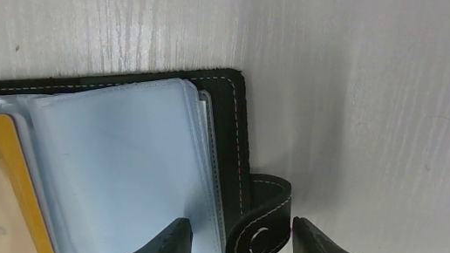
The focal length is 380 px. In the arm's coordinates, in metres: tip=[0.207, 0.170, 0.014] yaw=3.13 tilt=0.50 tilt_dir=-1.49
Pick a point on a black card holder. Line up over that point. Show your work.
Black card holder: pixel (255, 194)
Where the gripper would land: (239, 225)
Gap right in the picture ≈ 0.006 m
Gap up in the picture ≈ 0.011 m
Picture right, in the arm's axes = (cos(yaw), sin(yaw)) = (cos(3.13), sin(3.13)) = (-1.000, 0.012)
Picture up, in the arm's axes = (-sin(yaw), cos(yaw)) = (-0.012, -1.000)
Move = gap right × picture right + gap up × picture up = 0.006 × (-1.000, 0.012) + 0.011 × (-0.012, -1.000) = (-0.006, -0.011) m
New position = tip + move = (0.207, 0.170) + (-0.006, -0.011) = (0.201, 0.159) m
Distance to move = √((-0.006)² + (-0.011)²) = 0.013 m
Lined up before moving (within 0.02 m)? 0.013 < 0.02, so yes
